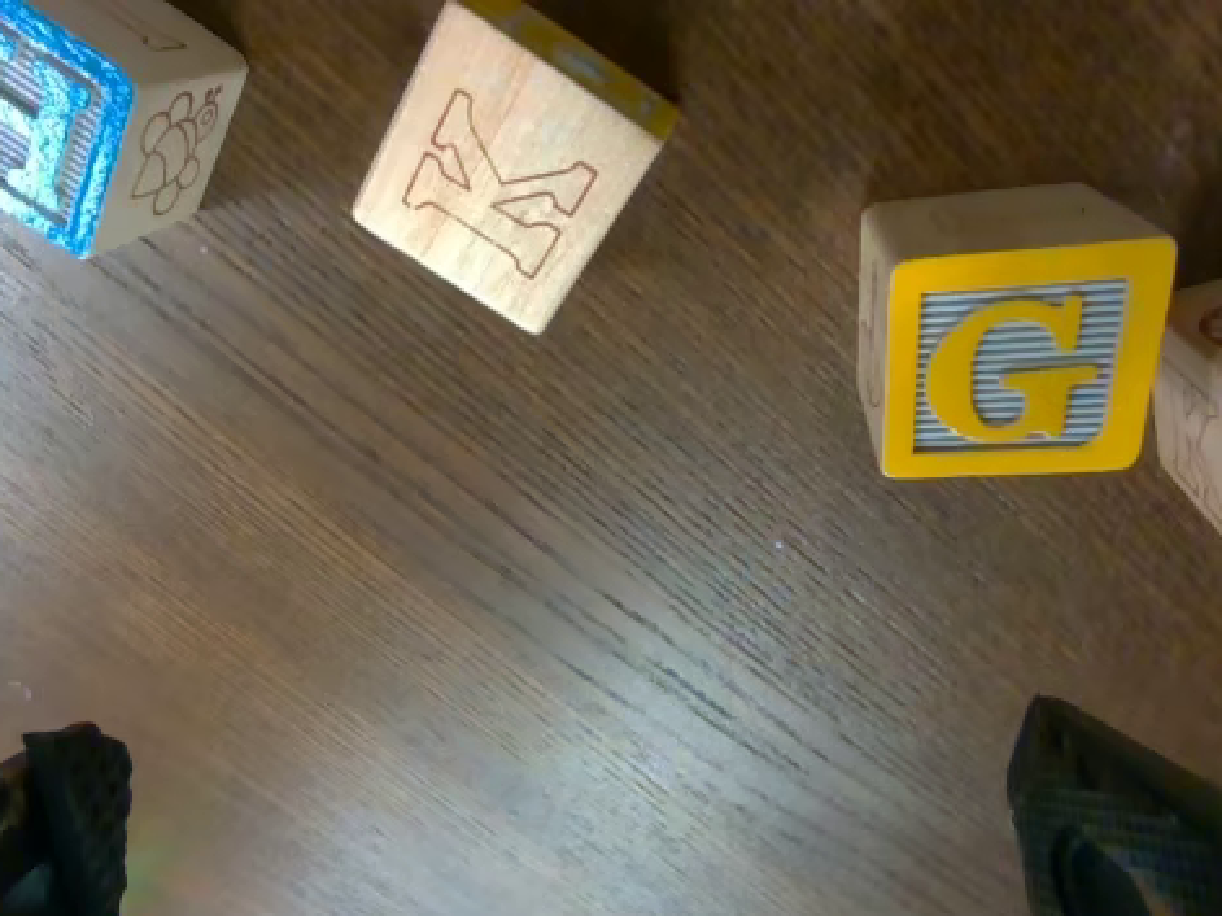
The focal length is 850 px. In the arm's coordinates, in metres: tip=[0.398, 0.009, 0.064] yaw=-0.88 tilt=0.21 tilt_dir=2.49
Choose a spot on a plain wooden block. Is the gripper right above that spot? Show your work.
Plain wooden block: pixel (509, 159)
Going straight down, the gripper lands at: (618, 470)
Error right in the picture ≈ -0.013 m
Error up in the picture ≈ 0.059 m
Picture right, in the arm's axes = (cos(yaw), sin(yaw)) = (cos(-0.88), sin(-0.88)) = (0.637, -0.771)
Picture up, in the arm's axes = (-sin(yaw), cos(yaw)) = (0.771, 0.637)
Move = error right · picture right + error up · picture up = -0.013 · (0.637, -0.771) + 0.059 · (0.771, 0.637) = (0.037, 0.048) m
Goal = tip + move = (0.398, 0.009) + (0.037, 0.048) = (0.435, 0.057) m
Distance to move = √(0.037² + 0.048²) = 0.061 m
Lined up (within 0.02 m)? 0.061 ≥ 0.02, so no
